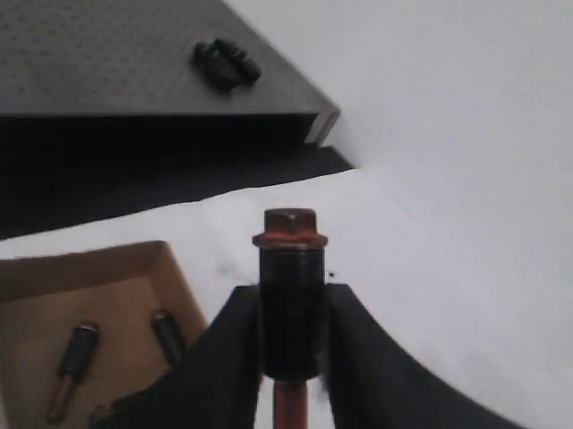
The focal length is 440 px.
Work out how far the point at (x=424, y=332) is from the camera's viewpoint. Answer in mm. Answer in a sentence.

The point at (x=424, y=332) is at a depth of 524 millimetres.

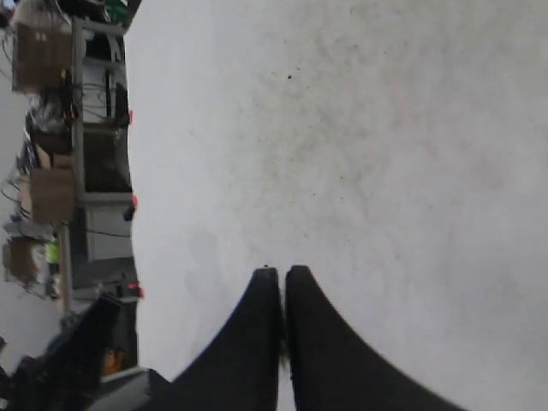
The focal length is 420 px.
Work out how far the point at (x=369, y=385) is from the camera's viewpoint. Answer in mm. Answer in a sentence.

The point at (x=369, y=385) is at a depth of 70 millimetres.

